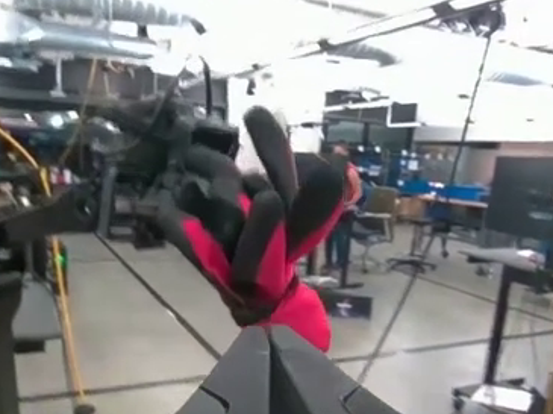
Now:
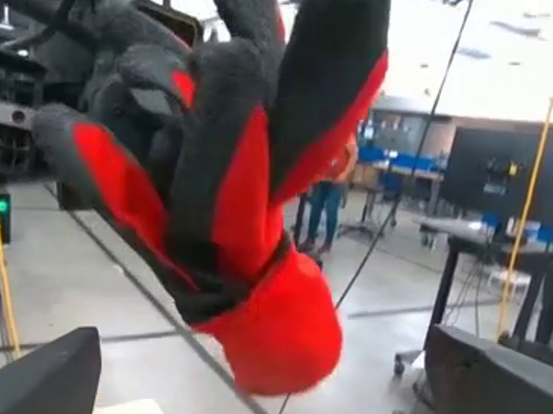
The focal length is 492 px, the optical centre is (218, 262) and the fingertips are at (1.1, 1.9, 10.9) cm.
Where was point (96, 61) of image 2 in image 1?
[169, 159]
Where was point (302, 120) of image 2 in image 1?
[306, 221]
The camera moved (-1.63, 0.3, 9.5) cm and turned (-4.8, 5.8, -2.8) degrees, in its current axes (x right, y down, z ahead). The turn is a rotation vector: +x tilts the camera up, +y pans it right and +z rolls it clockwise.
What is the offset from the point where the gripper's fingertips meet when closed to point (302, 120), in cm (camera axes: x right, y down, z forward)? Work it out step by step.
Match in image 1: (306, 221)
Lens distortion: small
Without the rotation = (306, 221) rotated by (4.8, -5.8, 2.8) degrees = (259, 183)
Shift in y = 183 - 120 = 63 px
Pixels from centre = 183 - 262 = -79 px
Depth = (focal length × move down - pixels from centre × move ahead) / shift = (492 × 0.3 - (-79) × 9.5) / 63 = (147.6 - (-750.5)) / 63 = 898.1 / 63 = 14.3 cm
Right of the camera = (x - centre x) × depth / focal length = (302 - 218) × 14.3 / 492 = 2.4 cm
Down from the camera = (y - centre y) × depth / focal length = (120 - 262) × 14.3 / 492 = -4.1 cm
From the fingertips = (right, down, depth) - fingertips = (2.4, -4.1, 14.3) - (1.1, 1.9, 10.9) = (1.3, -6.0, 3.4) cm
Between the fingers? no
